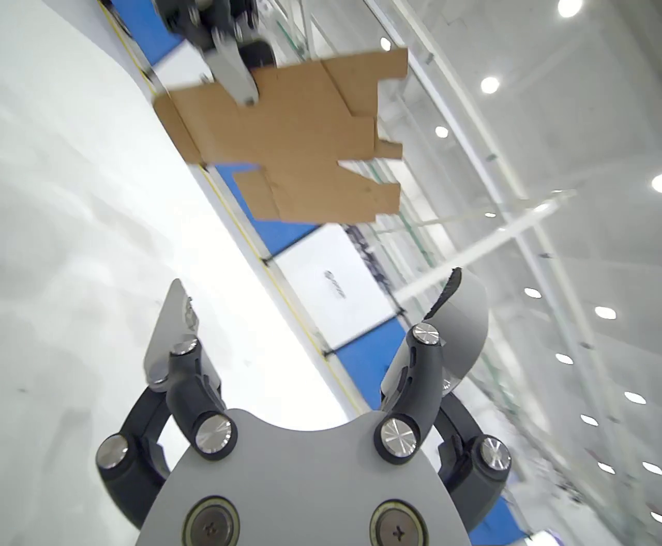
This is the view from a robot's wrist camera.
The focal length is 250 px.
[request] Is it the case that the point at (510,34) lies farther from the camera than the point at (421,163)?
[reply] Nope.
[request] Please tell me the depth of the point at (567,323) as seen from the camera. In meters, please. Digits only.
[reply] 3.46
[request] Camera-to-point at (159,394) range? In meters, please. Digits only.
[reply] 0.08
